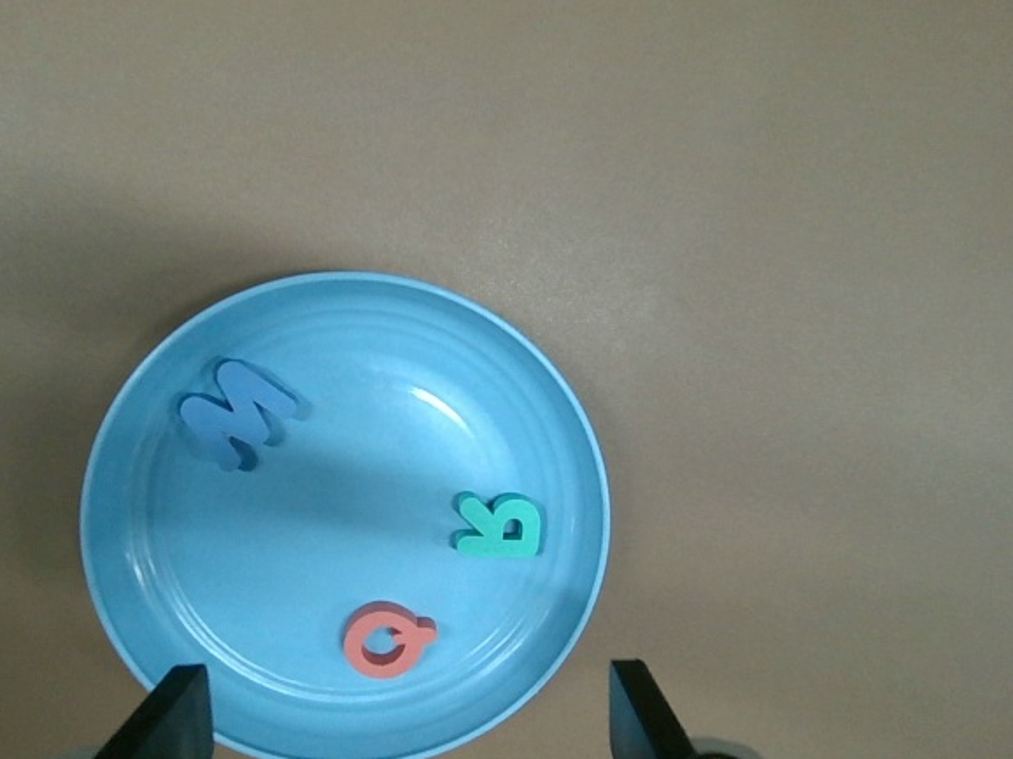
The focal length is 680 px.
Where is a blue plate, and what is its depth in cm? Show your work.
Pixel: (235, 547)
Endpoints: (141, 366), (553, 673)
Span in the image = √((553 − 141)² + (673 − 366)²) = 514 px
Actual span ≈ 19.5 cm
Depth = focal length × actual span / span in the image = 680 × 19.5 / 514 = 25.8 cm
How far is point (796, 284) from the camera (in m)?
0.28
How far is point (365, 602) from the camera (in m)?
0.28
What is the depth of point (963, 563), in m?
0.32
